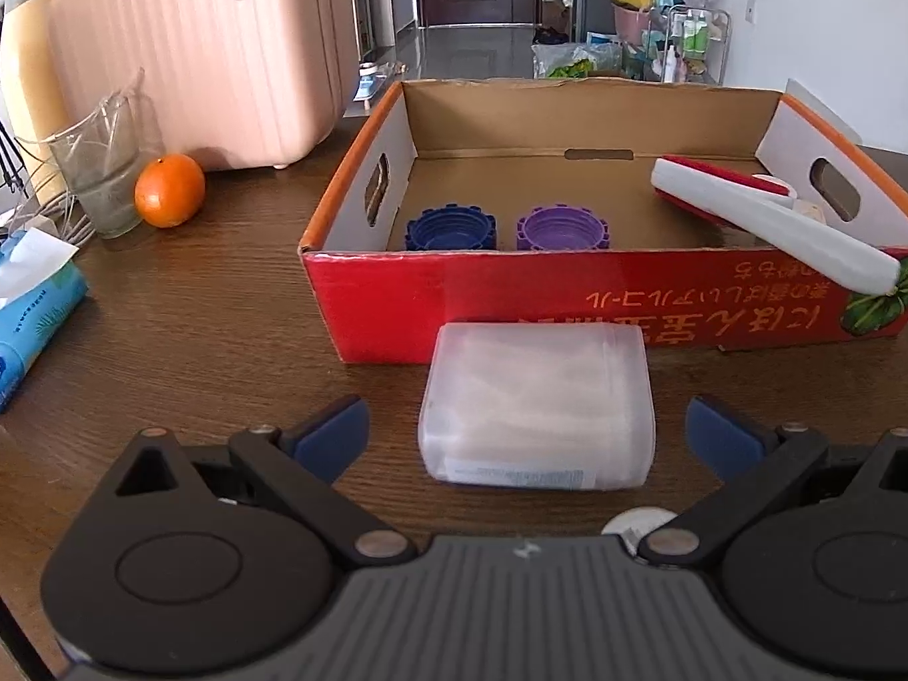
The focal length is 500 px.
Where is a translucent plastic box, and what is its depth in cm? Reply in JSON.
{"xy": [538, 407], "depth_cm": 17.3}
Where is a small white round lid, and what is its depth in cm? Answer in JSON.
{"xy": [634, 517], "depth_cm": 16.5}
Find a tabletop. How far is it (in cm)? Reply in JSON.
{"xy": [198, 311], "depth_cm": 25.9}
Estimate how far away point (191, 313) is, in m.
0.26
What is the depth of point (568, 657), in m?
0.04
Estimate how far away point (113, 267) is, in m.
0.29
